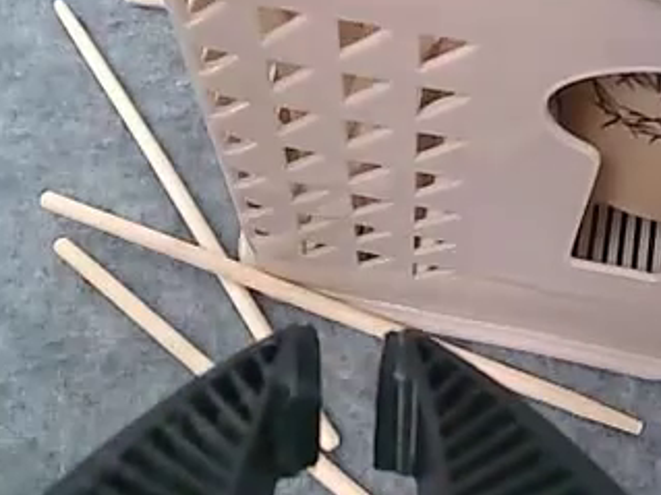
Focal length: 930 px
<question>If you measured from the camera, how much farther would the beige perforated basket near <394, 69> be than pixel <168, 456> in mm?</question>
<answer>70 mm</answer>
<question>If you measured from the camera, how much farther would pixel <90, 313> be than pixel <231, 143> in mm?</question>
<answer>66 mm</answer>
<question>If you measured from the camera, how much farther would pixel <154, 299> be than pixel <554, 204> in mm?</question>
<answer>83 mm</answer>
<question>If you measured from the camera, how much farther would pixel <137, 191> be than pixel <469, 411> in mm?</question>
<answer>192 mm</answer>
